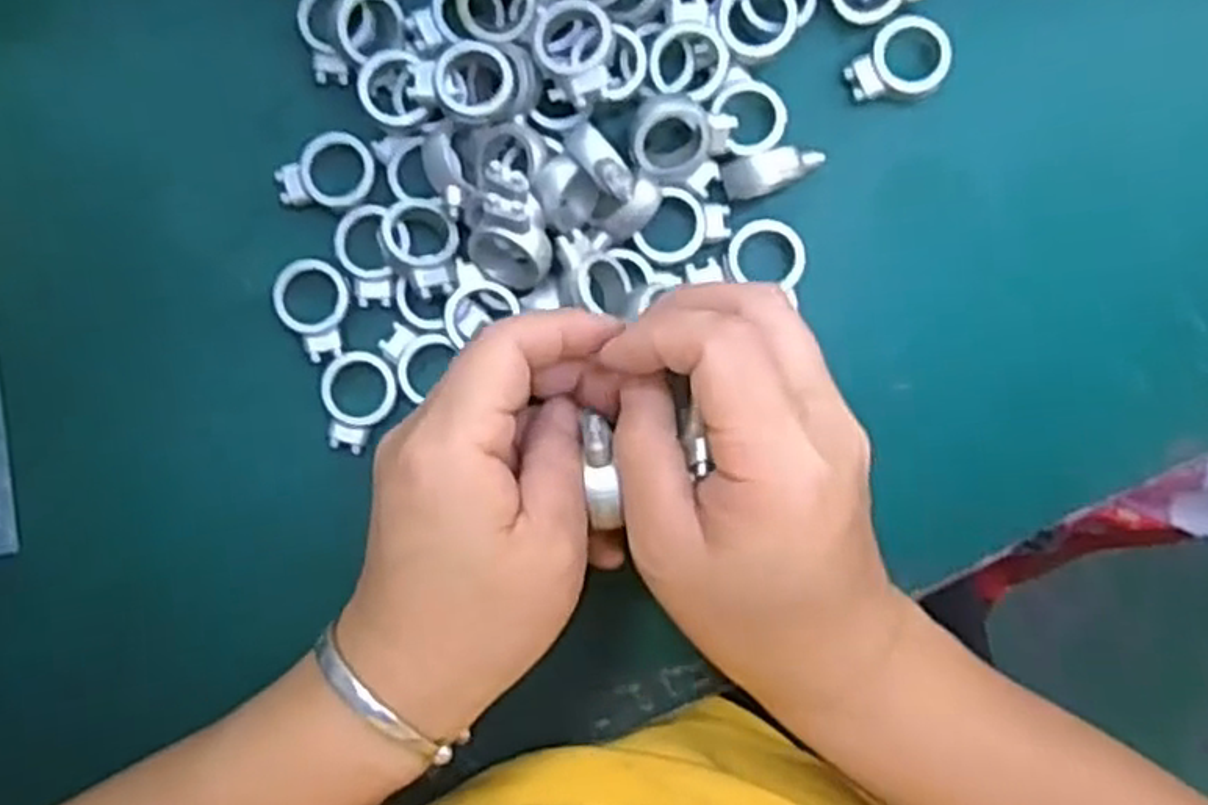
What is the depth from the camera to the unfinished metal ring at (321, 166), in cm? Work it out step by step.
Opposite edges: (278, 172), (378, 172)
Physical size across the view ≈ 3.4 cm
Apparent size = 378 - 278 = 100 px
Focal length ≈ 990 px
Depth = focal length * physical size / apparent size = 990 * 3.4 / 100 = 33.7 cm
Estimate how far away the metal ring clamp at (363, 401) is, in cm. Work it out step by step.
Opposite edges: (357, 350), (357, 453)
Physical size across the view ≈ 3.6 cm
Apparent size = 453 - 350 = 103 px
Depth = focal length * physical size / apparent size = 990 * 3.6 / 103 = 34.6 cm
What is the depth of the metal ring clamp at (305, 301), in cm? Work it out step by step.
Opposite edges: (312, 258), (312, 363)
Physical size across the view ≈ 3.6 cm
Apparent size = 363 - 258 = 105 px
Depth = focal length * physical size / apparent size = 990 * 3.6 / 105 = 33.9 cm
